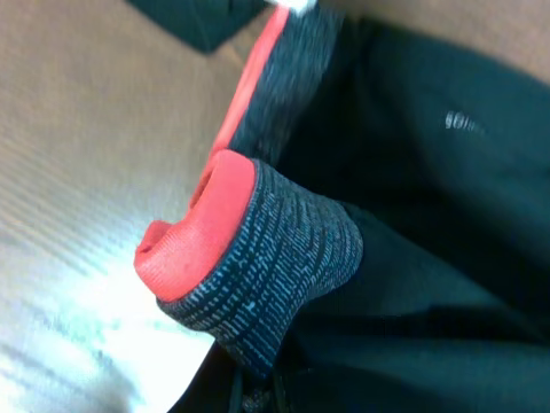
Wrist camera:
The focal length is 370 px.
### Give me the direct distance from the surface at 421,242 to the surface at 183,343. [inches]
~7.3 in

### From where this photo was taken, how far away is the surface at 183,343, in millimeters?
Roughly 265 mm from the viewpoint.

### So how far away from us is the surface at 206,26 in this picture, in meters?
About 0.250 m from the camera.

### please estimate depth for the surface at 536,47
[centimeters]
Approximately 29.1 cm.

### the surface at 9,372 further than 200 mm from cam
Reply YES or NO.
YES.

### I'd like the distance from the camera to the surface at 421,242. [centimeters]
Approximately 27.5 cm.

